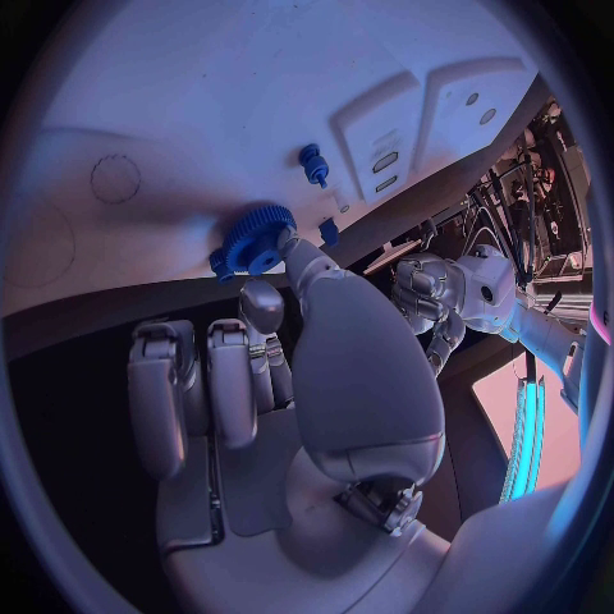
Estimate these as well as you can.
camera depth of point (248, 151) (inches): 3
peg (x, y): (312, 159)
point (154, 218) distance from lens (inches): 3
